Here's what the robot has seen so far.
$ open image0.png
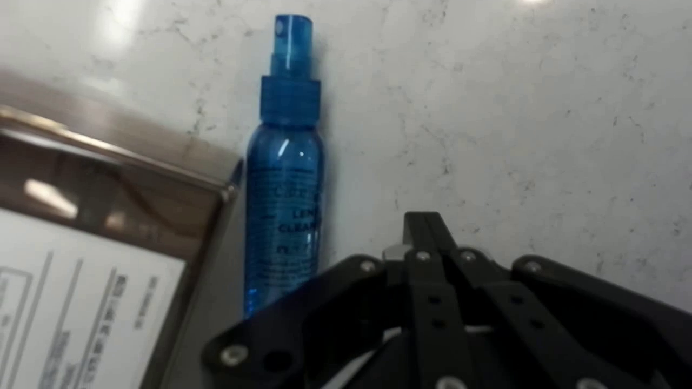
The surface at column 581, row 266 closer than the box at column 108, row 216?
no

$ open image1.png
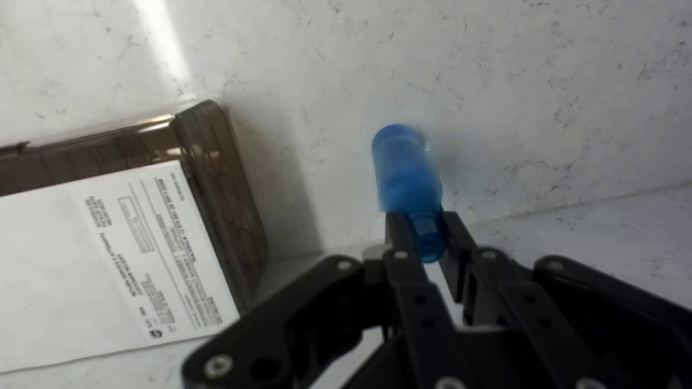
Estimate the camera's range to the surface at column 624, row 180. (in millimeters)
289

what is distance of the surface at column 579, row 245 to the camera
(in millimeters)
256

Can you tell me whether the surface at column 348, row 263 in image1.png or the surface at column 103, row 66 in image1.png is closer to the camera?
surface at column 348, row 263 in image1.png

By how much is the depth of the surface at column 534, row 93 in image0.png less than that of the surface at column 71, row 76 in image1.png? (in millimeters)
67

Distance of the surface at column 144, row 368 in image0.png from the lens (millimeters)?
110

